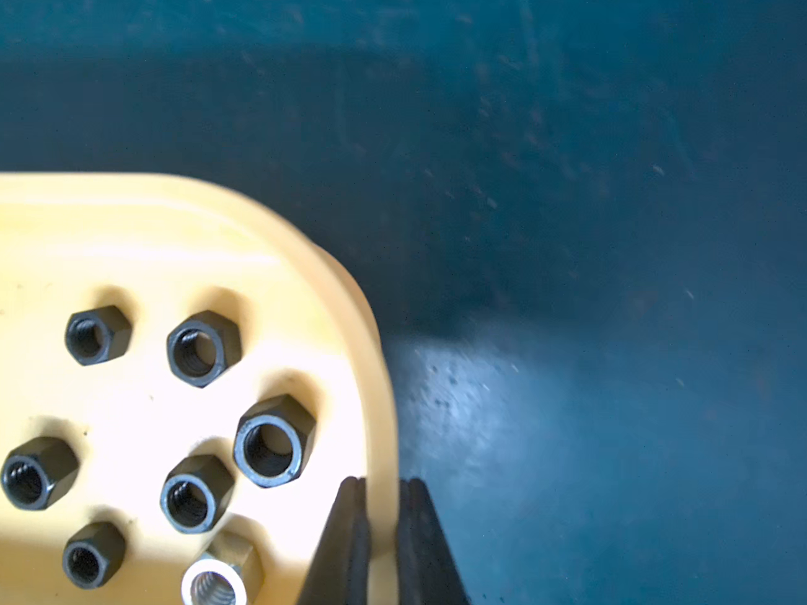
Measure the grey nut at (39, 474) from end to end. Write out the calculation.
True span ≈ 2.2 cm
Edge pixels: (21, 445), (56, 500)
Apparent span = √((56 - 21)² + (500 - 445)²) = 65 px
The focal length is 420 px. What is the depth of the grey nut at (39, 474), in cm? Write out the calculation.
Depth = focal length × true span / apparent span = 420 × 2.2 / 65 = 14.2 cm
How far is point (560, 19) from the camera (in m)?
0.124
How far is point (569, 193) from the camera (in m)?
0.131
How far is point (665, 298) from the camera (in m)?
0.133
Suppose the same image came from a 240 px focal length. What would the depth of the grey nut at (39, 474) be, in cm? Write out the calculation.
Depth = focal length × true span / apparent span = 240 × 2.2 / 65 = 8.1 cm
